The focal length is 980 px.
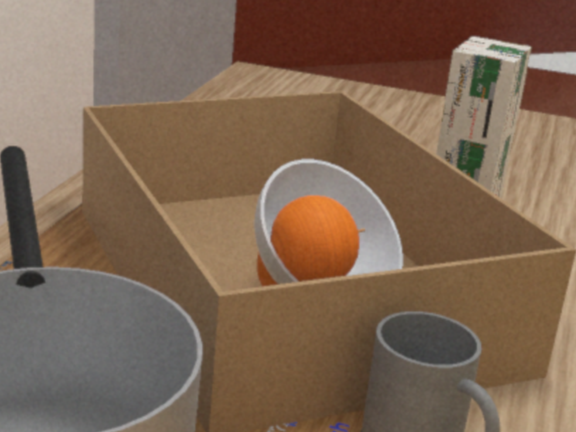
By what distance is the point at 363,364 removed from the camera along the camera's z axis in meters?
0.758

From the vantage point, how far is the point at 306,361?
0.734 m

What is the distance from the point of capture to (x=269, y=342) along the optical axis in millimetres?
712

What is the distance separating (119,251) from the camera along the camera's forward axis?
917 millimetres

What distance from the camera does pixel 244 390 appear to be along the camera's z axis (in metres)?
0.721

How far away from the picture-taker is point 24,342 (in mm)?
714

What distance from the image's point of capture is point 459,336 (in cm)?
73.7

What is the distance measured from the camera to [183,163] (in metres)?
1.072

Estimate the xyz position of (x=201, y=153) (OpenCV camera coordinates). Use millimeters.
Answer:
(-95, -68, 1076)

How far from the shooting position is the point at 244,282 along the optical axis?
36.94 inches
